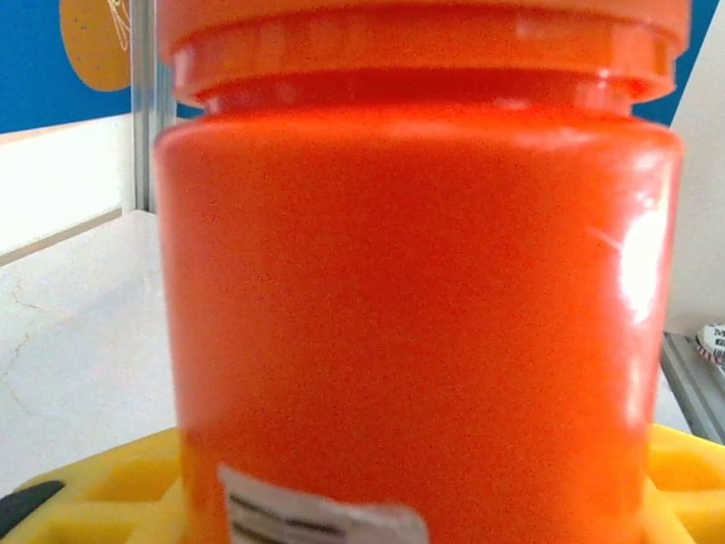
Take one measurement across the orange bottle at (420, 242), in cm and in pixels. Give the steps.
Actual size ≈ 5.5 cm
Edges: (161, 242), (671, 242)
Size in the image = 671 - 161 = 510 px
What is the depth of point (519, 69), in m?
0.046
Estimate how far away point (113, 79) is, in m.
0.611
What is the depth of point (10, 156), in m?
0.501
